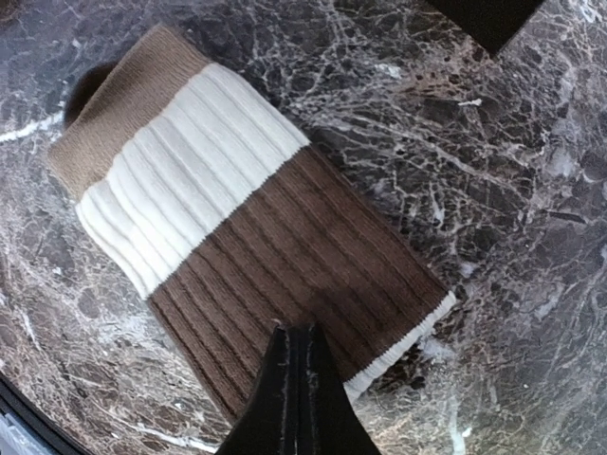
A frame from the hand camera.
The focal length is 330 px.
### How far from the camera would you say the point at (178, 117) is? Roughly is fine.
Close to 10 centimetres.

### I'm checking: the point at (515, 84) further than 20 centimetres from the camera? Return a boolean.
False

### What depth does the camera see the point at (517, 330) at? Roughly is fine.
The depth is 9 centimetres.

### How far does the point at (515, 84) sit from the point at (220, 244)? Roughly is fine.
Roughly 11 centimetres in a straight line.

